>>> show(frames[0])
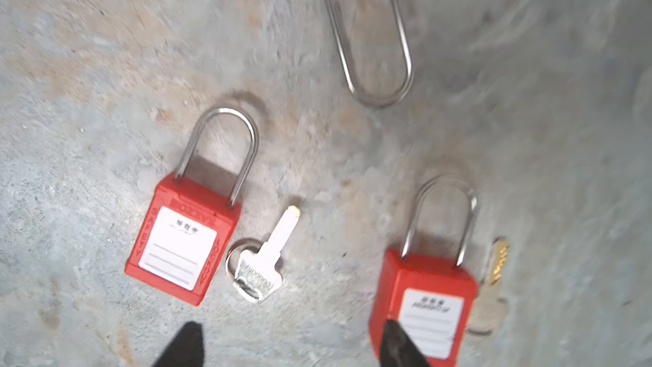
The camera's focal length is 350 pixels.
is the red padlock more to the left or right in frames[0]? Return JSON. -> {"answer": "left"}
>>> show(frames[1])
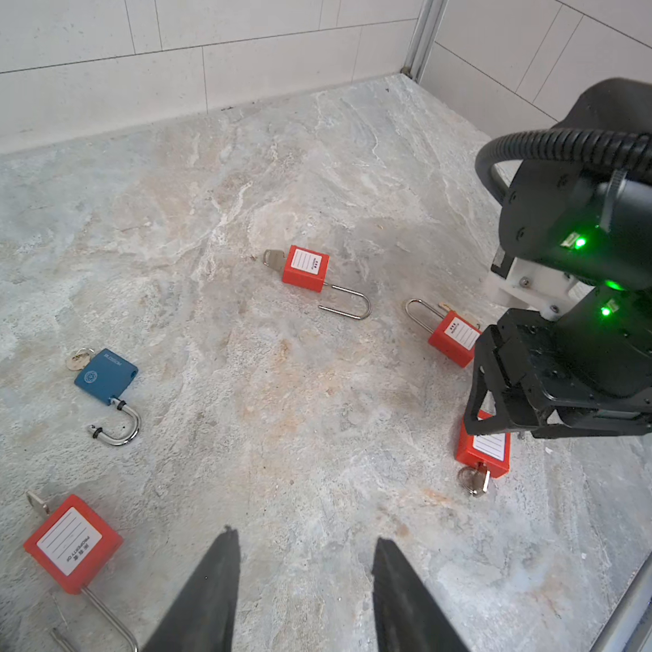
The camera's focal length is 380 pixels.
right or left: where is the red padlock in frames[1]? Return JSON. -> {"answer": "right"}
